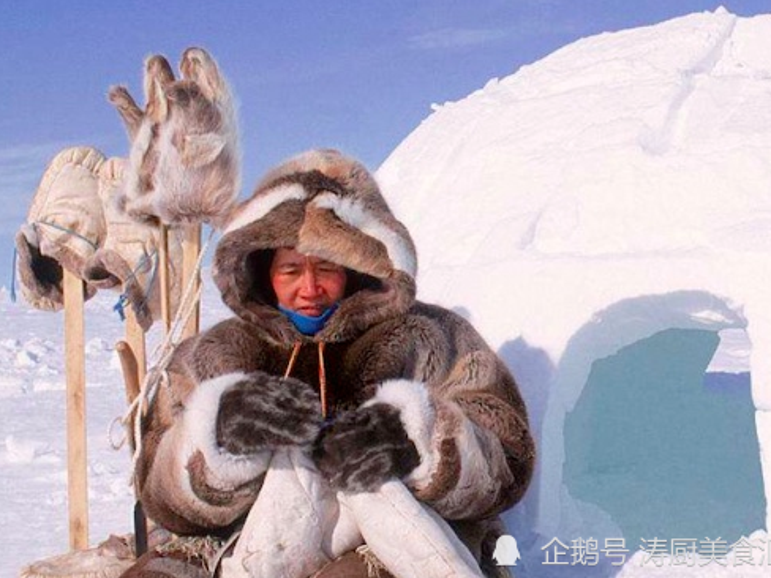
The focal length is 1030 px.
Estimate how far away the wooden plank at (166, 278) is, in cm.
347.9
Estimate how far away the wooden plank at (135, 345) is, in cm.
380.1
